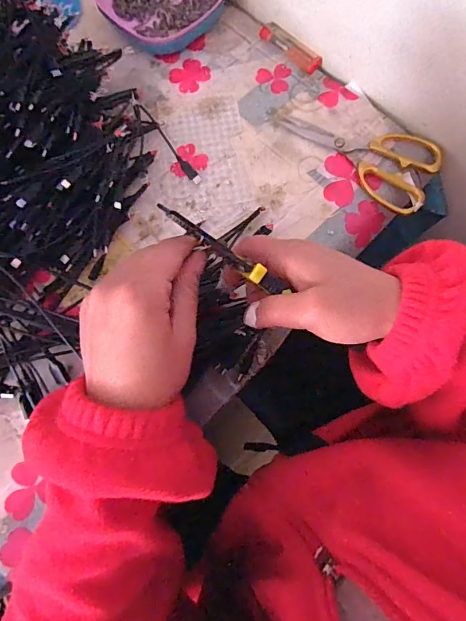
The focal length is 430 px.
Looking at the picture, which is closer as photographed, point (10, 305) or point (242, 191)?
point (10, 305)

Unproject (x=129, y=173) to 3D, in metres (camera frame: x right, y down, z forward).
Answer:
(-0.106, -0.143, 0.438)

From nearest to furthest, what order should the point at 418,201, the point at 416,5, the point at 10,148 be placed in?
the point at 416,5
the point at 10,148
the point at 418,201

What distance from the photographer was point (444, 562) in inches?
8.30

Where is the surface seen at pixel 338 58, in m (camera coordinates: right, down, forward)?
(0.121, -0.289, 0.468)

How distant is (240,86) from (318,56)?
0.098 meters

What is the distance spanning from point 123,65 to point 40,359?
1.182 feet

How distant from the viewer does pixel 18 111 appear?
15.36 inches

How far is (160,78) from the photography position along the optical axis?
496 millimetres

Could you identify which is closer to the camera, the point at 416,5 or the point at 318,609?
the point at 318,609

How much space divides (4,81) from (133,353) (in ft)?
1.029

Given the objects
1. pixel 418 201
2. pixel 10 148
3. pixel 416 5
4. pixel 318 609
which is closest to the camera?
pixel 318 609

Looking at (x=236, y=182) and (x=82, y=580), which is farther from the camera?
(x=236, y=182)

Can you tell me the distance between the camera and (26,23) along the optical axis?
1.323 feet

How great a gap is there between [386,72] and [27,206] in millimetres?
387

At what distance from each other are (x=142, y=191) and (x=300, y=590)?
37.2 cm

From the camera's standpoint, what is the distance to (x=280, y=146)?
0.465 meters

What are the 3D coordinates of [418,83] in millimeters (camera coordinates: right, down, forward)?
(186, -227, 406)

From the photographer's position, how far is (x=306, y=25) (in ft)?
1.526

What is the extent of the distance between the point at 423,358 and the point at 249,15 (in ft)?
1.569

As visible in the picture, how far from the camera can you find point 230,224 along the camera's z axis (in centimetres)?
44.6

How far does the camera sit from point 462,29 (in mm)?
335

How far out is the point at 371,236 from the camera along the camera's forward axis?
17.75 inches
